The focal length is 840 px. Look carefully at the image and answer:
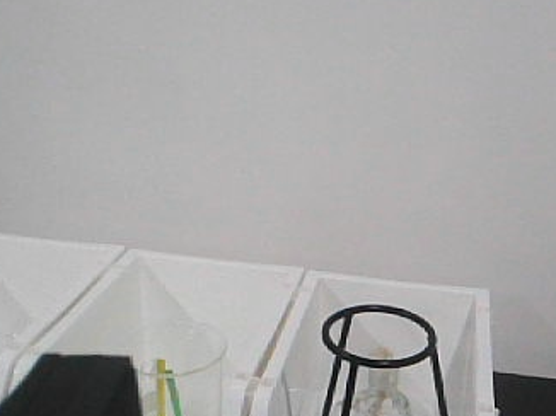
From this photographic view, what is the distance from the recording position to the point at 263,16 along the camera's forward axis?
71.8cm

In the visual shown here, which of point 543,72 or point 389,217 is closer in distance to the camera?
point 543,72

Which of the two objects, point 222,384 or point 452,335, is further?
point 452,335

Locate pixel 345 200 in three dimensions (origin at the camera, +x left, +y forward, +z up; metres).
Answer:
(-0.061, 0.759, 0.007)

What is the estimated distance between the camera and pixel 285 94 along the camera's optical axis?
0.74 metres

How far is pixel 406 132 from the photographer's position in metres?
0.72

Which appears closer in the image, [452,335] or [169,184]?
[452,335]

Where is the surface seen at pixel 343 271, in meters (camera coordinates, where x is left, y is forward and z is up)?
(-0.061, 0.785, -0.060)

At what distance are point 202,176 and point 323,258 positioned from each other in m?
0.13

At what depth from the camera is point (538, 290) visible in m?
0.74

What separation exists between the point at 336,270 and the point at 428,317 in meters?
0.12

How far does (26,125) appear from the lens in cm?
80.7

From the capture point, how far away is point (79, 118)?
0.79 m

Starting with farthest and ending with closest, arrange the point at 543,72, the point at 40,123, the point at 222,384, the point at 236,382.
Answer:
the point at 40,123 → the point at 543,72 → the point at 222,384 → the point at 236,382

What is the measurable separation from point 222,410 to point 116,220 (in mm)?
315

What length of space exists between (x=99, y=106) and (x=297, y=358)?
0.31 metres

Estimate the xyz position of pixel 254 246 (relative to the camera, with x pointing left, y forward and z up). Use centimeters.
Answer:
(2.1, 79.6, -3.6)

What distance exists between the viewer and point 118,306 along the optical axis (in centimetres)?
70.9

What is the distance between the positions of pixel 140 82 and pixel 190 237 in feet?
0.49

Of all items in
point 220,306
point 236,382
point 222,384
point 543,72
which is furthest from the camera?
point 220,306

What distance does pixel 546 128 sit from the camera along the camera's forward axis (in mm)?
692

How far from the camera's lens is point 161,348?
75.3cm

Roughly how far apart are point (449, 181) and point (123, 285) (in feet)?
0.95
